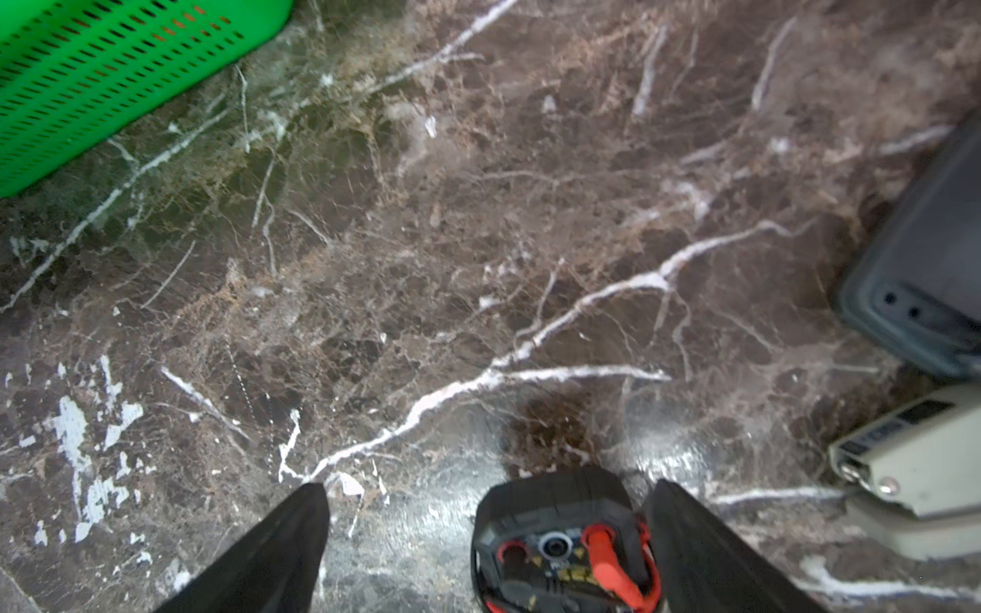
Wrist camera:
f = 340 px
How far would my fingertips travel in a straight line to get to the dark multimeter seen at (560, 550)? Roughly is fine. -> Distance is 6cm.
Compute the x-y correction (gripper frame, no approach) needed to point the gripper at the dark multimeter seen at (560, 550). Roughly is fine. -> Move 3cm to the right and 5cm down.
